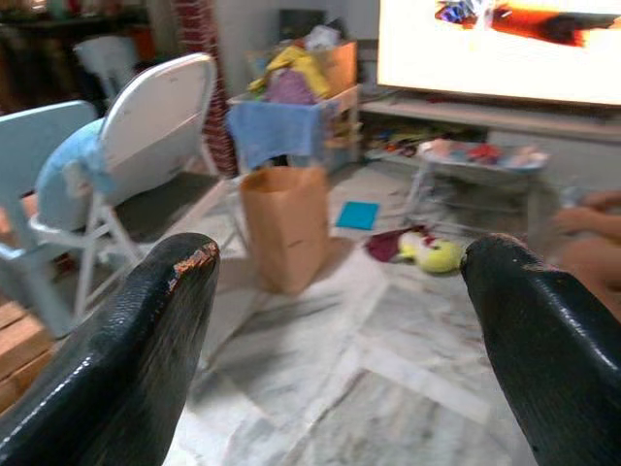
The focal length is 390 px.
Q: What depth does the camera see the spot at <409, 274> at?
A) 63.5 cm
B) 31.0 cm
C) 129.9 cm
A: C
Q: How far are the spot at <409, 274> and the spot at <121, 151> from each other?
A) 45.3 cm
B) 188.9 cm
C) 92.5 cm
A: C
Q: How far from the camera would you say the spot at <292, 293> is?
A) 58.1 cm
B) 273.3 cm
C) 592.6 cm
D) 126.0 cm
A: D
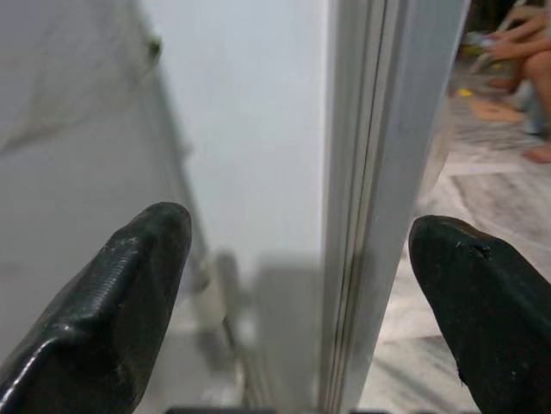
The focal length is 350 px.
Q: What depth does the camera see the spot at <411, 353> at?
A) 151.3 cm
B) 48.6 cm
C) 27.5 cm
D) 85.7 cm
A: D
Q: How far are the spot at <473, 322> and the spot at <411, 353> from each other?
A) 433.0 cm
B) 152.0 cm
C) 90.1 cm
D) 256.6 cm
A: C
Q: How far from the camera would you say the spot at <476, 302> is?
A) 4.3 cm
B) 7.2 cm
A: B
